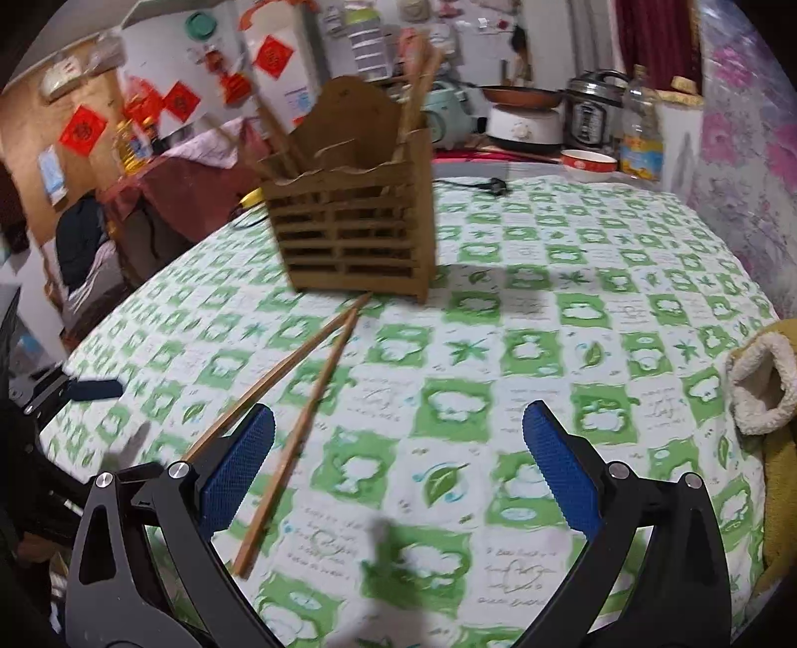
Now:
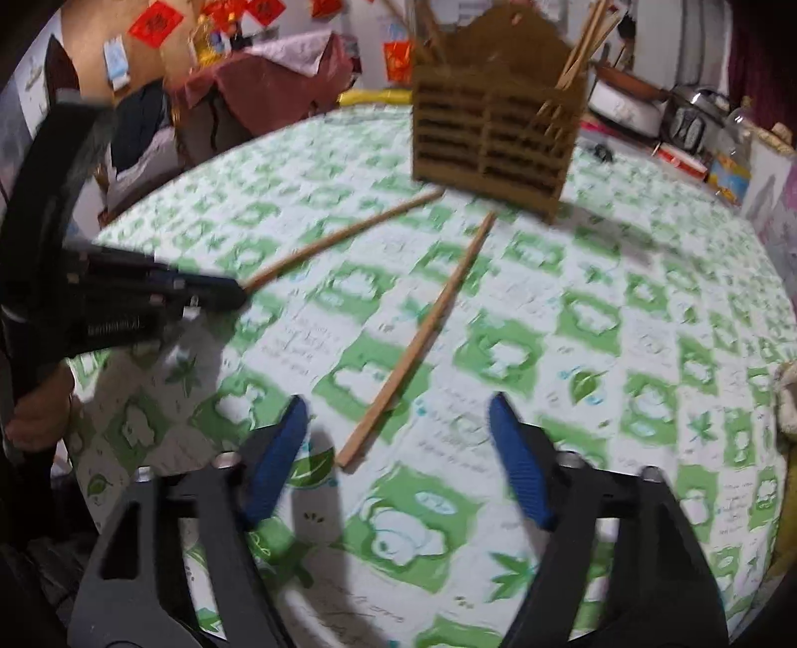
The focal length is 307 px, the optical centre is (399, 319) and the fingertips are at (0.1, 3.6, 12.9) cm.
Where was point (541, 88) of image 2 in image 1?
[369, 171]
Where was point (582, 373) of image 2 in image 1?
[440, 471]
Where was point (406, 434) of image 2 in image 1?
[278, 548]
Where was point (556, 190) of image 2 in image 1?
[415, 269]
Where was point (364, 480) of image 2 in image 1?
[254, 583]
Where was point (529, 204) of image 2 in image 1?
[396, 291]
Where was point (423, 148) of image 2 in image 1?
[291, 260]
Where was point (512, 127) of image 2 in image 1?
[358, 219]
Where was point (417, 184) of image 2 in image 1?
[295, 296]
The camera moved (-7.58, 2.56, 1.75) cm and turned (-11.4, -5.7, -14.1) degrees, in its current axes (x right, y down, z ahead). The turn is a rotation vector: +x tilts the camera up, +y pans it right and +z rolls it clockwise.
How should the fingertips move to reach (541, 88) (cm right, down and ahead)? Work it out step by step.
Match in image 1: (369, 171)
Lens distortion: too large to triangulate
Estimated depth ≈ 15.7 cm
Right of the camera ≈ 10.3 cm
Down from the camera ≈ -16.7 cm
From the fingertips = (right, down, depth) − fingertips = (10.3, -16.7, 15.7) − (0.1, 3.6, 12.9) = (10.2, -20.3, 2.8) cm
Is that point where the fingertips would close? no
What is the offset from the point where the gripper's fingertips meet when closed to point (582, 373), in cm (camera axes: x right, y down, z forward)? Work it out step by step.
Match in image 1: (440, 471)
Lens distortion: too large to triangulate
Estimated depth ≈ 13.7 cm
Right of the camera ≈ 9.5 cm
Down from the camera ≈ 2.8 cm
From the fingertips = (right, down, depth) − fingertips = (9.5, 2.8, 13.7) − (0.1, 3.6, 12.9) = (9.4, -0.8, 0.8) cm
Is that point where the fingertips would close? no
